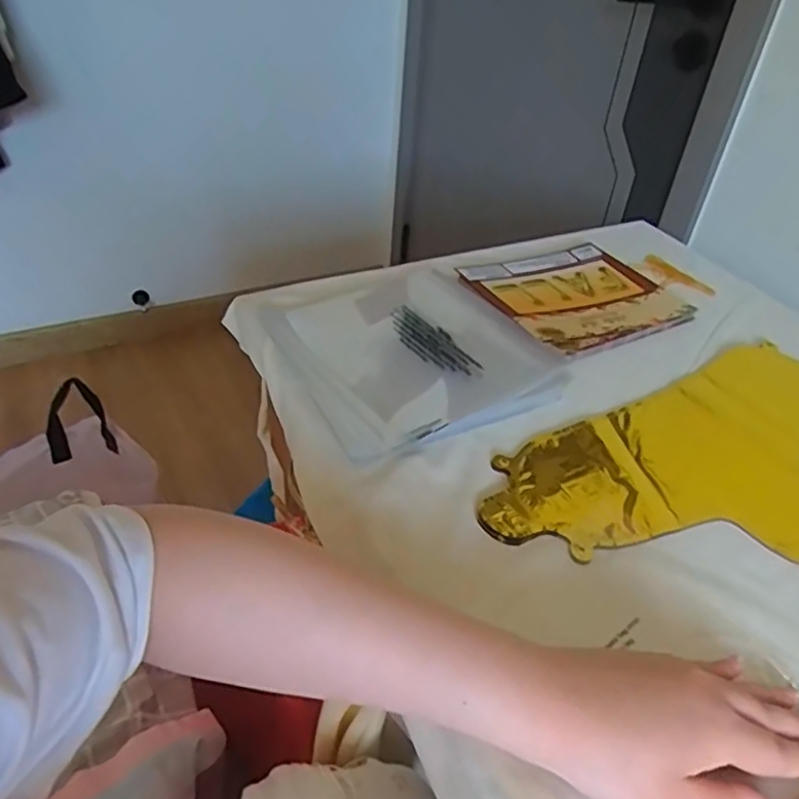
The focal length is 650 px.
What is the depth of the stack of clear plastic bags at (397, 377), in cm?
59.5
